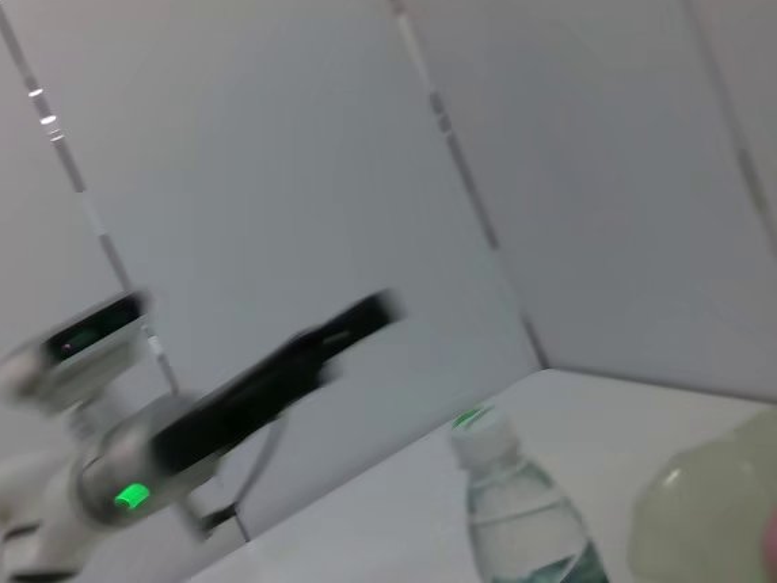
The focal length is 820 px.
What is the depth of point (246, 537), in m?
0.899
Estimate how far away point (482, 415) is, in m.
0.407
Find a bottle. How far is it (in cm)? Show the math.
Position in the image: (520, 517)
Opposite edges: (467, 525), (560, 487)
Apparent span = √((560 - 467)² + (525 - 487)²) = 100 px
Real span ≈ 5.1 cm
Distance from the camera = focal length · real span / apparent span = 820 · 5.1 / 100 = 41.8 cm
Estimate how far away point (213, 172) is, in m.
0.882
